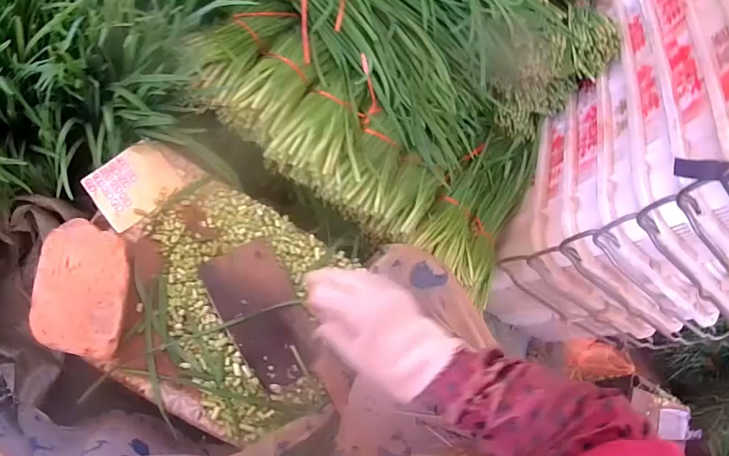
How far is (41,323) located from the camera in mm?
404

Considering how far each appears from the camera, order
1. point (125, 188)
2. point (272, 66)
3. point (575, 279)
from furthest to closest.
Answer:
point (575, 279), point (272, 66), point (125, 188)

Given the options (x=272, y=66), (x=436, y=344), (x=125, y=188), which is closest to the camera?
(x=436, y=344)

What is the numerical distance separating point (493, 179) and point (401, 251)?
0.383m

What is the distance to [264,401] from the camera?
1.751 feet

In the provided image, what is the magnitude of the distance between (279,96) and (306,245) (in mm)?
228

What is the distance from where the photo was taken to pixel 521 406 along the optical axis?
35.6 cm

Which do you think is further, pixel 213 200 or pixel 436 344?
pixel 213 200

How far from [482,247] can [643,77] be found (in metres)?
0.446

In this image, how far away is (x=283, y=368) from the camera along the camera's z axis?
55.6 centimetres

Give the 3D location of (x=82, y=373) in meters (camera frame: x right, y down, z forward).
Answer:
(-0.454, 0.248, 0.590)

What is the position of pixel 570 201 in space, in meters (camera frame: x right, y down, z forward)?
(0.358, -0.041, 0.709)

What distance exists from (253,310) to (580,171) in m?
0.607

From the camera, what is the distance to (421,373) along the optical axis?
1.273 ft

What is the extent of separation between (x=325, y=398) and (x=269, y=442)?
103 mm

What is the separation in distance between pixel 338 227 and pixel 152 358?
0.387m

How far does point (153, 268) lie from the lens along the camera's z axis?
1.762 feet

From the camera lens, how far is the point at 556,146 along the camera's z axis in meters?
0.857

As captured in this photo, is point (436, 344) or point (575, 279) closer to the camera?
point (436, 344)

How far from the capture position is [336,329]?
415mm

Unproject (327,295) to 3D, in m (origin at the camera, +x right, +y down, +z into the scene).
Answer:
(-0.035, 0.064, 0.418)

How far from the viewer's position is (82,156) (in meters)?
0.571

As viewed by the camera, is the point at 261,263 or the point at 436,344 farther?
the point at 261,263
